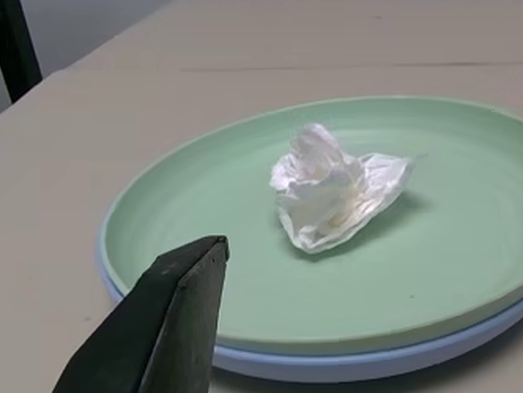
The true width of the white tissue is 5 centimetres.
The white tissue appears at a camera distance of 24 centimetres.
